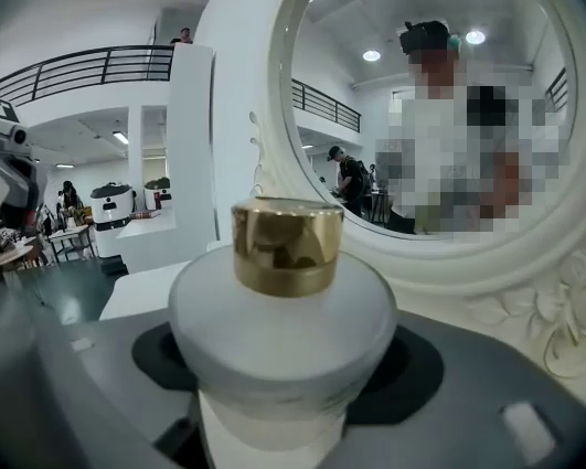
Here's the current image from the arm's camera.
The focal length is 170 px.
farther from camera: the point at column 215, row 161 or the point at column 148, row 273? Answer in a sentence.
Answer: My answer is the point at column 215, row 161.
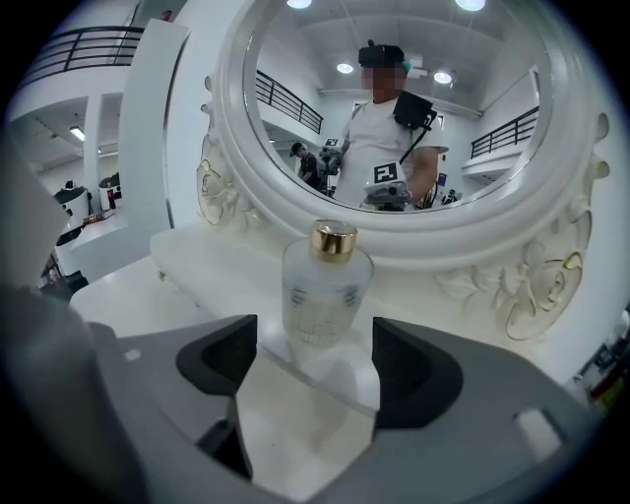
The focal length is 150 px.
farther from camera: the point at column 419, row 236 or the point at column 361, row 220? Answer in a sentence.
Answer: My answer is the point at column 361, row 220.
